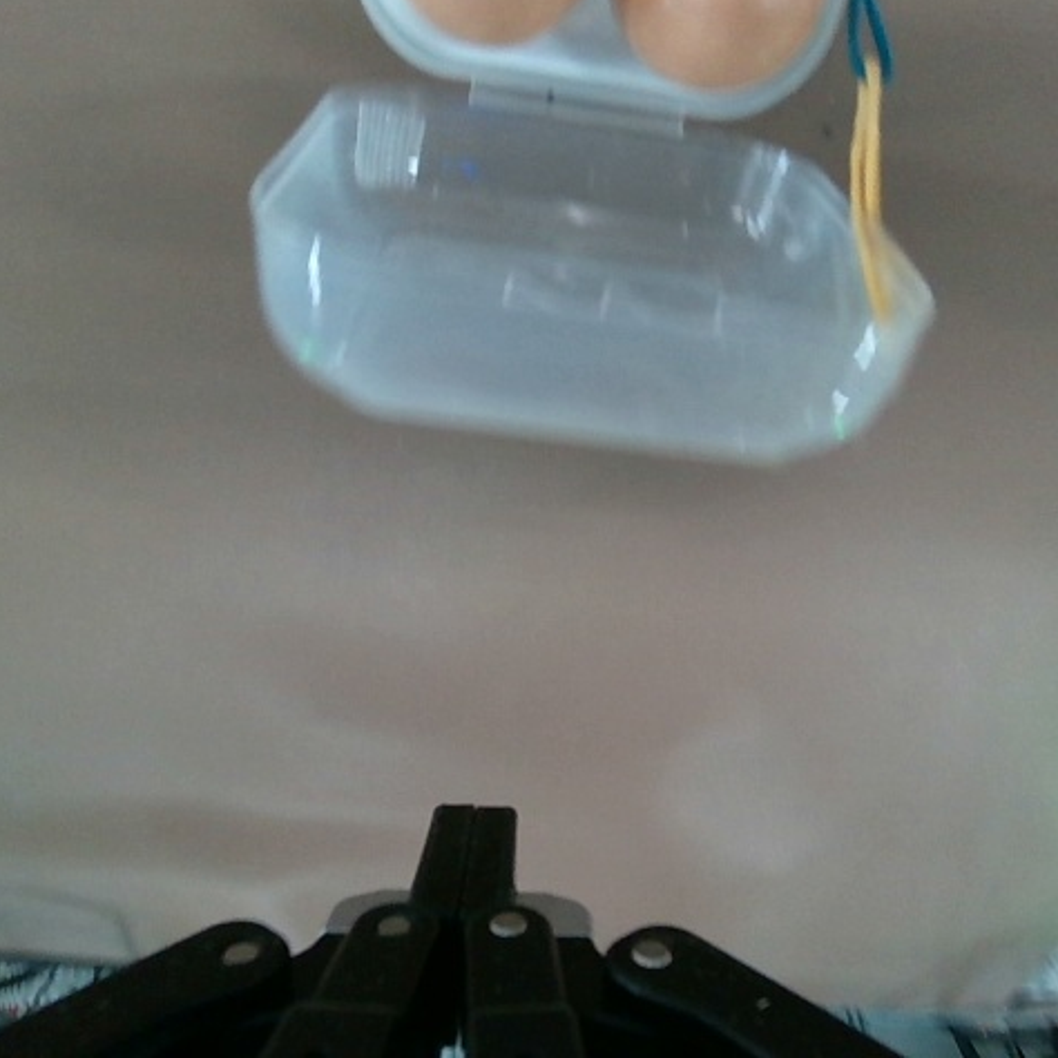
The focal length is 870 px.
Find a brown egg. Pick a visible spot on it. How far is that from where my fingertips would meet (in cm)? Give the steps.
Where the fingertips would meet: at (475, 859), depth ≈ 16.4 cm
Brown egg: at (708, 36), depth ≈ 16.5 cm
Ahead = object depth - fingertip depth = 16.5 - 16.4 = 0.1 cm
Right of the fingertips ≈ 4.5 cm
Down from the fingertips ≈ -15.8 cm
Total distance = √(ahead² + right² + down²) = √(0.1² + 4.5² + (-15.8)²) = 16.4 cm
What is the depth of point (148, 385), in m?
0.28
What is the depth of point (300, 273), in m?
0.18
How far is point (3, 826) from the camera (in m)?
0.47
